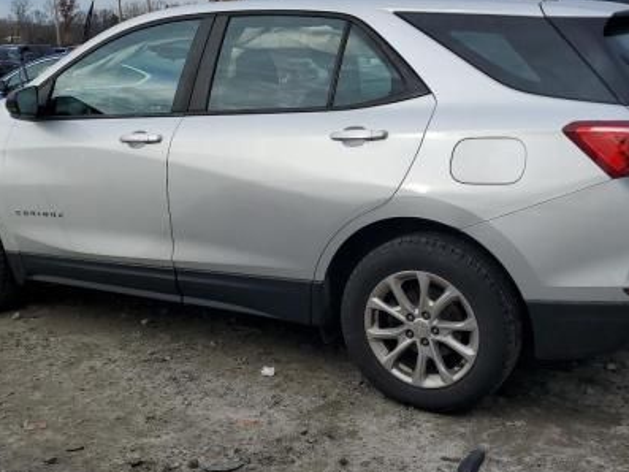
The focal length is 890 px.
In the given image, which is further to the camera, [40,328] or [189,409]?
[40,328]

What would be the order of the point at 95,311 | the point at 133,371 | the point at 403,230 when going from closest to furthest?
the point at 403,230 → the point at 133,371 → the point at 95,311

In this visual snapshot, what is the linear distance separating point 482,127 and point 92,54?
2.21 metres

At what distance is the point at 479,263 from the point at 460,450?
720mm

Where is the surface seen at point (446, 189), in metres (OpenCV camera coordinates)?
(0.51, -0.18, 3.45)

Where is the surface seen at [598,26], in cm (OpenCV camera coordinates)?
(113, -84, 350)

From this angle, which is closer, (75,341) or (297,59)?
(297,59)

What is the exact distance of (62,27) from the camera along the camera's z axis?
66.8 metres

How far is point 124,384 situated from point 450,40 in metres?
2.15

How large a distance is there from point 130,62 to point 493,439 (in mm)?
2521

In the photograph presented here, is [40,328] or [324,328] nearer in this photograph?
[324,328]

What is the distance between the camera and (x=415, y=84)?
3.64 m

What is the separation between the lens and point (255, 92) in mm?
4073

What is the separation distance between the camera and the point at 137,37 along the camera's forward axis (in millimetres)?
4486

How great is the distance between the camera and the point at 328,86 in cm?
386

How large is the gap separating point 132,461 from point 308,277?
41.3 inches

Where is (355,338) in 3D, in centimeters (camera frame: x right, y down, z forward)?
(18, 43, 382)

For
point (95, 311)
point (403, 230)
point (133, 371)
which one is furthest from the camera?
point (95, 311)

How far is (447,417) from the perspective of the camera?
373cm

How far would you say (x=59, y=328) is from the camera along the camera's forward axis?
496 cm

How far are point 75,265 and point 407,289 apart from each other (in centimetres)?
188

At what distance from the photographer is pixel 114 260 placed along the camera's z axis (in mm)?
4473

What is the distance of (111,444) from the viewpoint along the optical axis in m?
3.60
